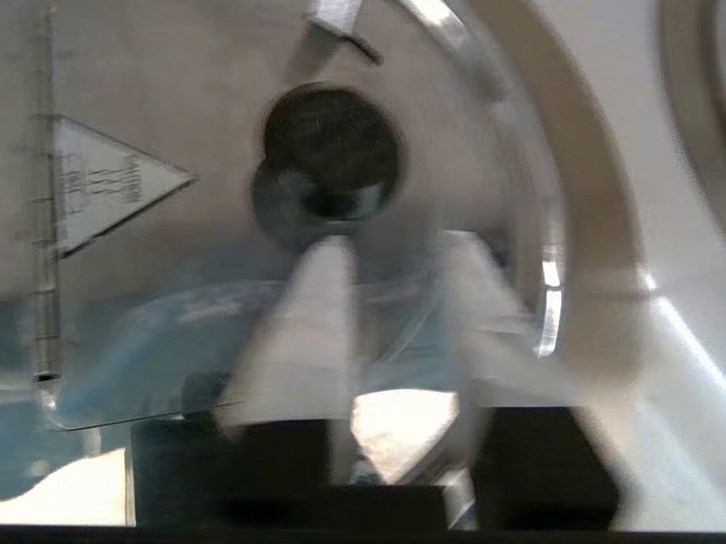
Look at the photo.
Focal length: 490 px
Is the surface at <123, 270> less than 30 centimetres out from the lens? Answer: yes
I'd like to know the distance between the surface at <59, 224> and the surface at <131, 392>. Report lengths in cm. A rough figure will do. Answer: It comes to 6 centimetres.
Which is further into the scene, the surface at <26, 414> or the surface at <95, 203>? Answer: The surface at <95, 203> is more distant.
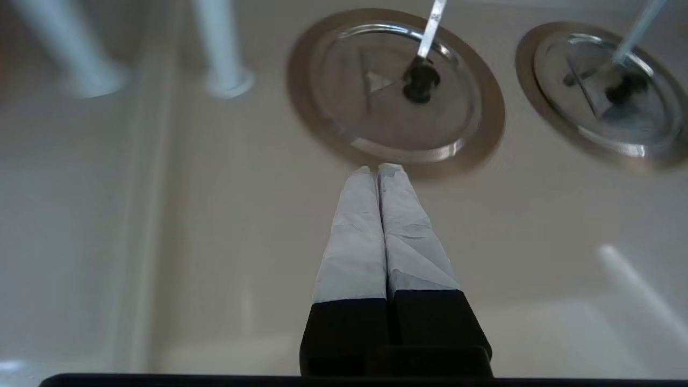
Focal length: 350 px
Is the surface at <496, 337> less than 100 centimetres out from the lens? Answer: yes
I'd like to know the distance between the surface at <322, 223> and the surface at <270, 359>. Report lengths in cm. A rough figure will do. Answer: It comes to 16 centimetres.
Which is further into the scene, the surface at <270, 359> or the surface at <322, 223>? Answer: The surface at <322, 223> is more distant.
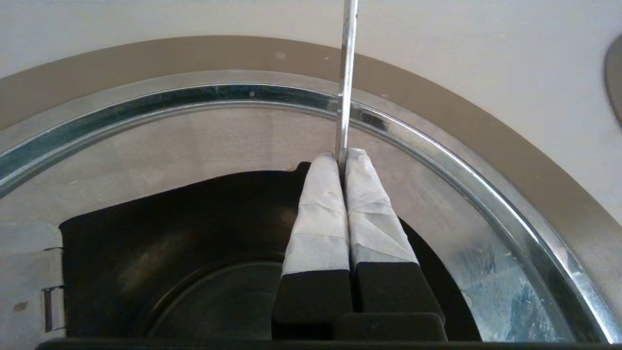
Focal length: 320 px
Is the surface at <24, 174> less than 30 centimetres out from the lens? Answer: yes
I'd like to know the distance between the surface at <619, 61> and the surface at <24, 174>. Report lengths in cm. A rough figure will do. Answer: It comes to 35 centimetres.
